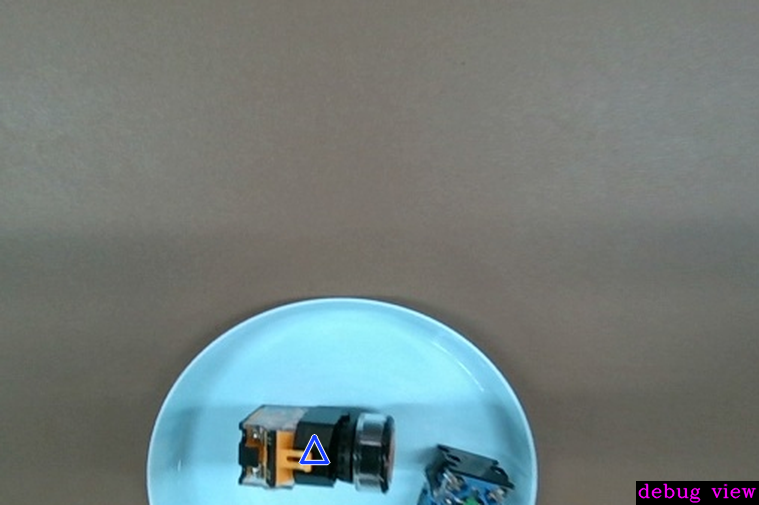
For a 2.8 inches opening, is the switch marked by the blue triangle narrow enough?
Yep
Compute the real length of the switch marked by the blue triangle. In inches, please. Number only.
2.6
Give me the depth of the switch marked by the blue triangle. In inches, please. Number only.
9.7
